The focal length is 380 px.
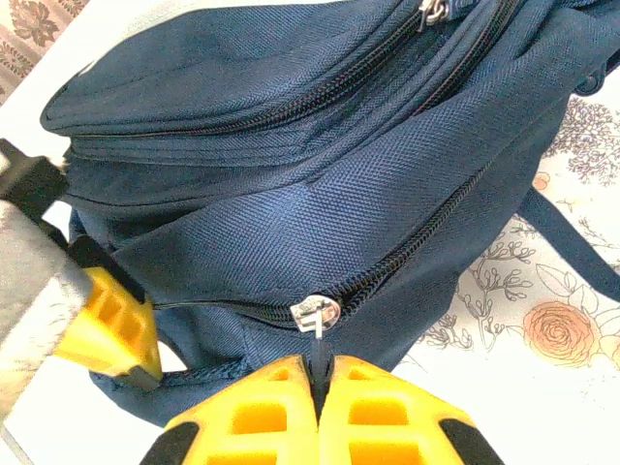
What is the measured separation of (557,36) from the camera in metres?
0.104

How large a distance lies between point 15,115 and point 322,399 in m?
0.676

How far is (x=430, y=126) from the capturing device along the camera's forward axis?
97 mm

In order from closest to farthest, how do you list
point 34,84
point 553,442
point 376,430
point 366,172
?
point 376,430 → point 366,172 → point 553,442 → point 34,84

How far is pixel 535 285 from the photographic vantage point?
24.0 cm

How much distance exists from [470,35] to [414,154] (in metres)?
0.037

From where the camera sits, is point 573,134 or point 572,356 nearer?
point 572,356

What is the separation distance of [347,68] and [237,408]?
88mm

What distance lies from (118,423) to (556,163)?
385mm

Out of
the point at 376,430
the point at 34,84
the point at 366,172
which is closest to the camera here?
the point at 376,430

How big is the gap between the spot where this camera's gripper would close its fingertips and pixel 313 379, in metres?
0.015

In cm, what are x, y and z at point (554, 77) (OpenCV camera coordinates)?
(6.7, -4.3, 10.4)

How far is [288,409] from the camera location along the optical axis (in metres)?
0.069

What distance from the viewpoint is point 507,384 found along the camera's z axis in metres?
0.224

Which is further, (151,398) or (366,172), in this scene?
(151,398)

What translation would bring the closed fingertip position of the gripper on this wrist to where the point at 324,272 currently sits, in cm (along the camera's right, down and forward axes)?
(0.2, -2.5, 0.9)

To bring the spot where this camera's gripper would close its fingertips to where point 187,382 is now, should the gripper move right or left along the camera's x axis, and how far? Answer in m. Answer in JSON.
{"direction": "left", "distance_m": 0.051}

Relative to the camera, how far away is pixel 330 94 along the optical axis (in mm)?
106

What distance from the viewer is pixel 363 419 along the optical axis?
71 millimetres

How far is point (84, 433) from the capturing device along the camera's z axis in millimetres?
302

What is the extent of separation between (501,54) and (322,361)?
0.306ft

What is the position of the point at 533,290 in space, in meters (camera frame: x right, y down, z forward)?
(0.141, 0.037, 0.239)

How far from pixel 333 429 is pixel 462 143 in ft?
0.251

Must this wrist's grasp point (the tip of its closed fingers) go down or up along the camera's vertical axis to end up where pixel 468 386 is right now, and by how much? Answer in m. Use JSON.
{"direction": "down", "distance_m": 0.059}

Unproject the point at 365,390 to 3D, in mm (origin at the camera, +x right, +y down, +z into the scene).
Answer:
(10, 31, 73)

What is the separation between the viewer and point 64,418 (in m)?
0.314
